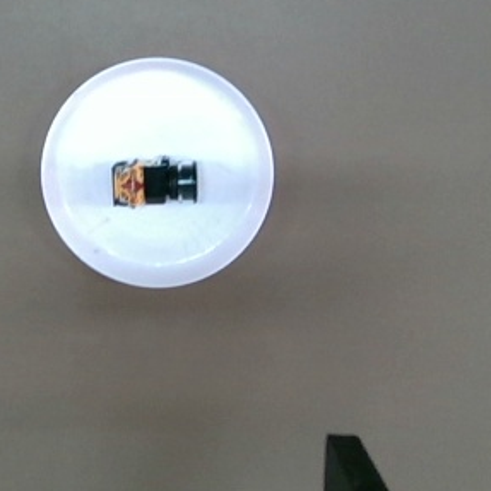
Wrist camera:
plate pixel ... column 161, row 255
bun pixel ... Bun not found.
